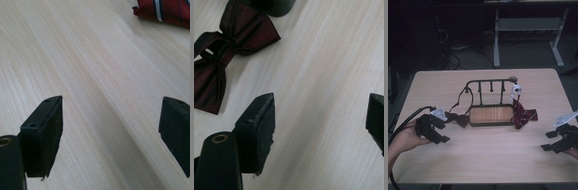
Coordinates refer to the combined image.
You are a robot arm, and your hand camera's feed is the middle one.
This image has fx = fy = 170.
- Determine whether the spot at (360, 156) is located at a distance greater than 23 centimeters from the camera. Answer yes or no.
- no
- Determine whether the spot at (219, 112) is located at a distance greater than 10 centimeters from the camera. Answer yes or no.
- yes
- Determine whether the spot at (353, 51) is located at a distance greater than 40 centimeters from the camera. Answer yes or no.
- no
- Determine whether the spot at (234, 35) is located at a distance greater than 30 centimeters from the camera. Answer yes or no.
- no
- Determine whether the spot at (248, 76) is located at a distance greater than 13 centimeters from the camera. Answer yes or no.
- yes
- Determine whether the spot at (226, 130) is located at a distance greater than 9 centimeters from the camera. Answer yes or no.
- yes
